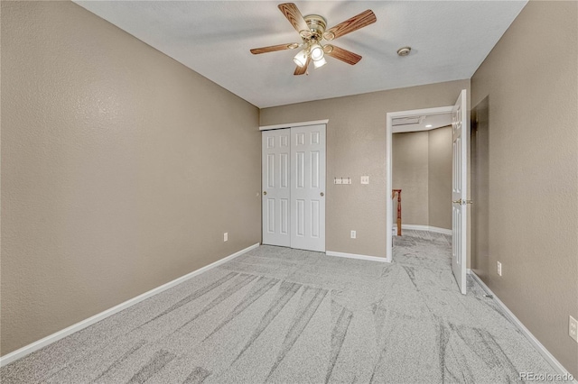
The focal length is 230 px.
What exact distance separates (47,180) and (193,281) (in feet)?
5.39

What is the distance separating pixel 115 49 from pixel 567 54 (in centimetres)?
321

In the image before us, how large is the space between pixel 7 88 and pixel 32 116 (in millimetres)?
180

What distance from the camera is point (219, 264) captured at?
10.5 feet

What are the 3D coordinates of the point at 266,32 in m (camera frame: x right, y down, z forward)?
(-0.20, -1.42, 2.08)

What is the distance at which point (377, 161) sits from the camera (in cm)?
342

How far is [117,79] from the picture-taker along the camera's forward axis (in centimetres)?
203

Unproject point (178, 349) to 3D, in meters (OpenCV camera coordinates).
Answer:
(-0.76, 1.08, 1.59)

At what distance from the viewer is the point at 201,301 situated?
88.2 inches

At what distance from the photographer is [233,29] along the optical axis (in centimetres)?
204

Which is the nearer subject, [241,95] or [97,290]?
[97,290]

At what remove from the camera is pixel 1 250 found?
1.44 metres

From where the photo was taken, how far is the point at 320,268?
10.2ft

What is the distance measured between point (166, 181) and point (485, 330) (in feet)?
10.2

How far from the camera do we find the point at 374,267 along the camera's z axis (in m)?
3.16

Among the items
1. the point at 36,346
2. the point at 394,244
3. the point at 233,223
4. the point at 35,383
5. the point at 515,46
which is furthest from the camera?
the point at 394,244

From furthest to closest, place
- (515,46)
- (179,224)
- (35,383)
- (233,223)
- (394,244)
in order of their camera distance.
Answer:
1. (394,244)
2. (233,223)
3. (179,224)
4. (515,46)
5. (35,383)

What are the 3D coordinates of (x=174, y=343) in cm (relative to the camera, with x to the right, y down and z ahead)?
(-81, 107, 165)

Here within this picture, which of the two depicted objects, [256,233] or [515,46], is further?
[256,233]

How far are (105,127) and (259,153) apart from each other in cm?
248

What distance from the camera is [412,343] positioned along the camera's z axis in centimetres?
163

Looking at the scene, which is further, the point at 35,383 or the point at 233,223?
the point at 233,223

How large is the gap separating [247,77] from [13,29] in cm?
197
